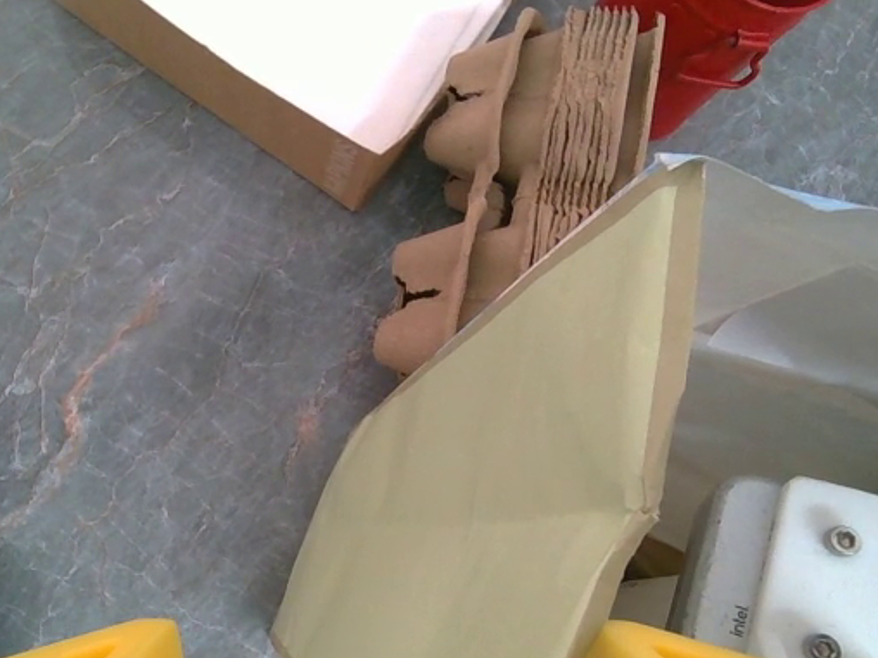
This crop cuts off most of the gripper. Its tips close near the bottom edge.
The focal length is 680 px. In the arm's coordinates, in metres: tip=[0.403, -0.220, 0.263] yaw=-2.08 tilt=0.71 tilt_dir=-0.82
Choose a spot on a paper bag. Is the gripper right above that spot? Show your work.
Paper bag: pixel (488, 508)
Spot straight below the gripper: (256, 580)
Gap right in the image: about 0.027 m
Gap up in the image: about 0.021 m
Image right, in the arm's axes = (cos(yaw), sin(yaw)) = (cos(-2.08), sin(-2.08)) = (-0.487, -0.873)
Image up, in the arm's axes = (-sin(yaw), cos(yaw)) = (0.873, -0.487)
Move = gap right * image right + gap up * image up = 0.027 * (-0.487, -0.873) + 0.021 * (0.873, -0.487) = (0.005, -0.034) m
New position = tip + move = (0.403, -0.220) + (0.005, -0.034) = (0.408, -0.254) m
Distance to move = sqrt(0.005^2 + (-0.034)^2) = 0.034 m
Lined up (within 0.02 m)? 0.034 >= 0.02, so no
